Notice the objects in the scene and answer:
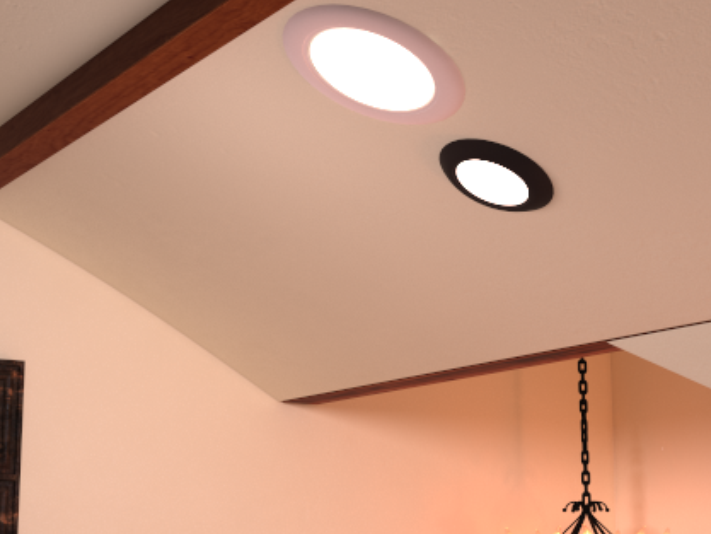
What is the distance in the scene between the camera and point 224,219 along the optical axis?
12.1ft

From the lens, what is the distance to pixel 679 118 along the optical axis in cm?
260

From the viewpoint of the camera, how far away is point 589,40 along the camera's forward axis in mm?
2521

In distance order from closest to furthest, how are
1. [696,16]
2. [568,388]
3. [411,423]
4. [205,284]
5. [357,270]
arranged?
[696,16]
[357,270]
[205,284]
[411,423]
[568,388]

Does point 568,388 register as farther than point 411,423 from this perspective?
Yes

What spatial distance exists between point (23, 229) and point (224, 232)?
805 mm

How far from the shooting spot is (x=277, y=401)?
4639 mm

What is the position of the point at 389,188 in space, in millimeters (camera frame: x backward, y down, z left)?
(-3229, -166, -72)

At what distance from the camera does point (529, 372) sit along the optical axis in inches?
204

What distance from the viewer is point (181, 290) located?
4.23 metres

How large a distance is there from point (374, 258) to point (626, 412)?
203cm

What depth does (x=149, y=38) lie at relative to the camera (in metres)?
2.96

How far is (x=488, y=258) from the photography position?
3307 millimetres

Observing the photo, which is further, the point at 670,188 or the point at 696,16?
the point at 670,188

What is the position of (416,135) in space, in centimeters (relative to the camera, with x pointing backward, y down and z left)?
(-300, -26, -12)

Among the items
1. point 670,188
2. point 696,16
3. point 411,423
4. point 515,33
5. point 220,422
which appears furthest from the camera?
point 411,423

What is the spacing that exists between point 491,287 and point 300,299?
68 centimetres

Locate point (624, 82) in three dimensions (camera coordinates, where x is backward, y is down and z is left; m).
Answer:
(-2.58, -0.31, -0.46)

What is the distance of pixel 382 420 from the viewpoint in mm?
4829

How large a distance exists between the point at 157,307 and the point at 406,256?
1.19m

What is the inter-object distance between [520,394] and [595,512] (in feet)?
1.65

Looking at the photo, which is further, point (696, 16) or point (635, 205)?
point (635, 205)

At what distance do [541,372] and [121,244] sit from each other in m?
1.74
